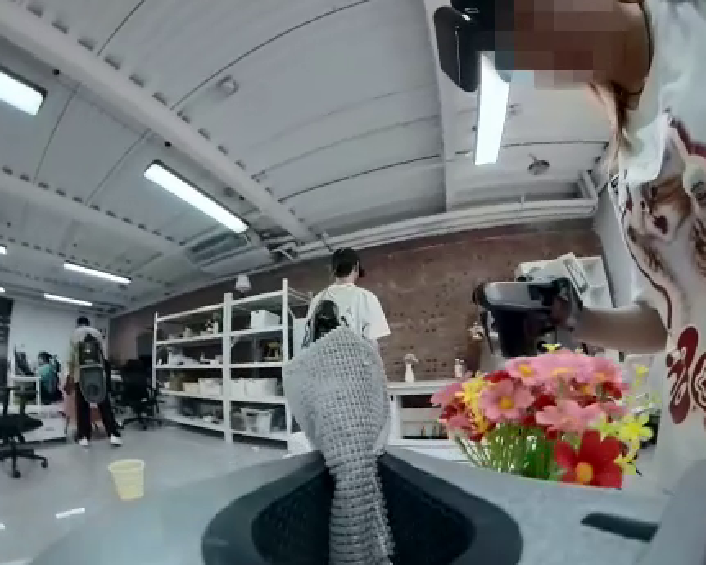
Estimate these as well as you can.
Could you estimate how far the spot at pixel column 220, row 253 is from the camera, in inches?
Approximately 138.9 inches
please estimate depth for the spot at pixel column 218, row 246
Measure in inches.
Approximately 135.3 inches
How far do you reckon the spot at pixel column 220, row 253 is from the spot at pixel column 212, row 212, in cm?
Approximately 127.0 centimeters
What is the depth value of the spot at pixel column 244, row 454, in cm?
Approximately 229.5 centimeters
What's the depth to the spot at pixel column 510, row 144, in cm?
Approximately 219.0 centimeters
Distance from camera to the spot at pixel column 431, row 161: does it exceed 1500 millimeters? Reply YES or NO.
YES
